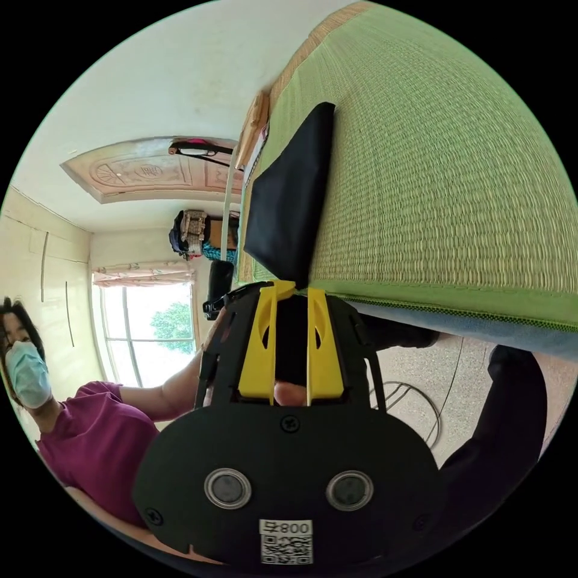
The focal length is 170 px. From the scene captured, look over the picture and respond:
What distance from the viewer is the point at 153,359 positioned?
288.4 cm

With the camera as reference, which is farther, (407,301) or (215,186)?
(215,186)

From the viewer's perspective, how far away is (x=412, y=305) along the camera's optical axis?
4.78 inches

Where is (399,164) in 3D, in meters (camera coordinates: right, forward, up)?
(0.111, 0.121, 0.135)

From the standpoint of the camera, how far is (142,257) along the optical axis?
2421 millimetres

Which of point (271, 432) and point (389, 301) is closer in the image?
point (271, 432)

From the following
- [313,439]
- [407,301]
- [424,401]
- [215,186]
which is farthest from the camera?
[215,186]

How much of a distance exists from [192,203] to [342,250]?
2.523 m

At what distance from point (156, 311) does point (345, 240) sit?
152.76 inches

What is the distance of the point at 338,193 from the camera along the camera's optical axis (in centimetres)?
21.2

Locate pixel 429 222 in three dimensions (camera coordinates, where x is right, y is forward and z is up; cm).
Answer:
(11.4, 10.4, 6.0)

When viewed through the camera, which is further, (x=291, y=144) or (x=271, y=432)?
(x=291, y=144)

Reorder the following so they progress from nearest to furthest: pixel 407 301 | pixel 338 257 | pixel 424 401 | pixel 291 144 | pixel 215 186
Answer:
pixel 407 301 < pixel 338 257 < pixel 291 144 < pixel 424 401 < pixel 215 186

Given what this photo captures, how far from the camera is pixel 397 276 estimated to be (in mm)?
136

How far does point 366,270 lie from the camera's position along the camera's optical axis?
170 millimetres

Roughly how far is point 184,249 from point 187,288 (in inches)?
45.64

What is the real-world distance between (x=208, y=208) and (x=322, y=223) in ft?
8.281

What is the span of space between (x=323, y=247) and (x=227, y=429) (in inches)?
9.57

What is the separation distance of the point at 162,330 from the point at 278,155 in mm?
3861

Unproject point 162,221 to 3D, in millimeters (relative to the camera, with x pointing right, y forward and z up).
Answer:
(-2249, 2285, 1275)

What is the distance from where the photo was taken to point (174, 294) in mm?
2919

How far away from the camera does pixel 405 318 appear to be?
0.136 meters

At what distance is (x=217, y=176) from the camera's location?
152.9 centimetres
